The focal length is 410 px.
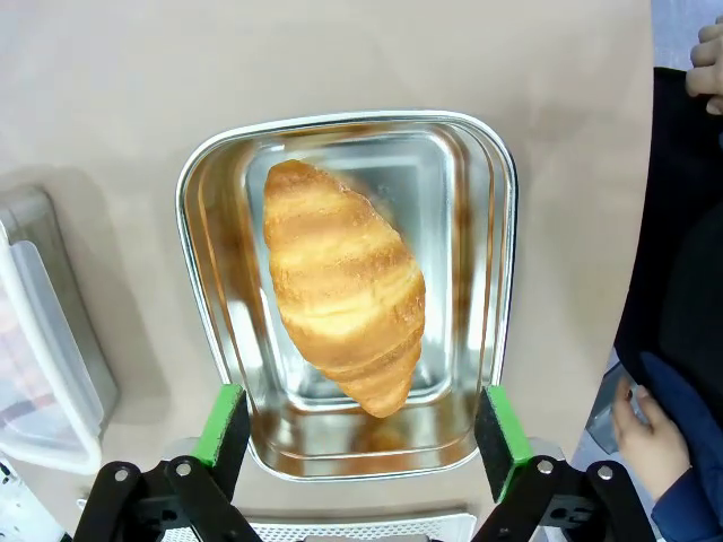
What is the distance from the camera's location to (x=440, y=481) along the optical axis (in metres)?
0.296

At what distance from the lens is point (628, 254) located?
215 mm

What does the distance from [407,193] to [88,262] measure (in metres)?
0.190

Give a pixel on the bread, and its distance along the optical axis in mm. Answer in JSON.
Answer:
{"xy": [345, 299], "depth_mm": 169}

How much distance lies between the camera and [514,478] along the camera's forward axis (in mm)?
94

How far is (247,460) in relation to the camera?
281mm

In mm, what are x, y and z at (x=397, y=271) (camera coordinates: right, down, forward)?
(15, -3, 177)

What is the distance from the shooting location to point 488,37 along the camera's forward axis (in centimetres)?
16.6

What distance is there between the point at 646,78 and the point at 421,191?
0.148 m

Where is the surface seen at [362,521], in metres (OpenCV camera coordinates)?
(-0.001, 0.209, 0.313)

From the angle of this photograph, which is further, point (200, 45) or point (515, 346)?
point (515, 346)

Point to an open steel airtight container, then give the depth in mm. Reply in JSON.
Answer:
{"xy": [497, 226], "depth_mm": 157}

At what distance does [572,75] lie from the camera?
17.2 centimetres

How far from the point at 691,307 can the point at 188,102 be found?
364 millimetres

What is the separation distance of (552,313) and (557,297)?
11 mm

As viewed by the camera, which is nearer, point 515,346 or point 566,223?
point 566,223

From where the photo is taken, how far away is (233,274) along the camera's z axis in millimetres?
185

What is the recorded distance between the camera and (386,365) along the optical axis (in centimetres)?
19.3

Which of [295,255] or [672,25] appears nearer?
[295,255]
